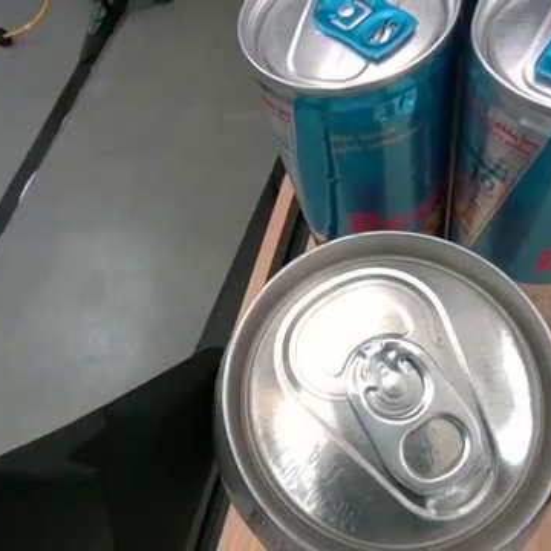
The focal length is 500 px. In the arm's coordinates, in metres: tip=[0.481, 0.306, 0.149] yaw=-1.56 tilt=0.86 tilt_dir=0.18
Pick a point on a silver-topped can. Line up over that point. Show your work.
Silver-topped can: at (394, 401)
Where the gripper would land: (371, 366)
Offset right in the image ≈ 0.006 m
Offset up in the image ≈ -0.015 m
Image right, in the arm's axes = (cos(yaw), sin(yaw)) = (cos(-1.56), sin(-1.56)) = (0.011, -1.000)
Image up, in the arm's axes = (-sin(yaw), cos(yaw)) = (1.000, 0.011)
Move = offset right × image right + offset up × image up = 0.006 × (0.011, -1.000) + (-0.015) × (1.000, 0.011) = (-0.015, -0.006) m
Target = tip + move = (0.481, 0.306) + (-0.015, -0.006) = (0.466, 0.300) m
Length of the move = √((-0.015)² + (-0.006)²) = 0.016 m
Already lined up (within 0.02 m)? 0.016 < 0.02, so yes
